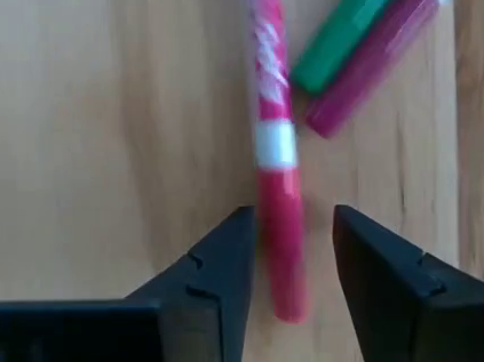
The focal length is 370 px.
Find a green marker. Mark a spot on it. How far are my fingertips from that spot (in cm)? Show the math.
Where the fingertips would meet: pixel (298, 219), depth ≈ 10.9 cm
Green marker: pixel (319, 51), depth ≈ 10.1 cm
Forward = object depth - fingertip depth = 10.1 - 10.9 = -0.8 cm
Right of the fingertips ≈ 0.5 cm
Down from the fingertips ≈ -4.7 cm
Distance = √(forward² + right² + down²) = √((-0.8)² + 0.5² + (-4.7)²) = 4.8 cm
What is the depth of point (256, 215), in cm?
11.4
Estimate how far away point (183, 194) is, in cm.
11.3
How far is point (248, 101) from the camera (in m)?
0.110
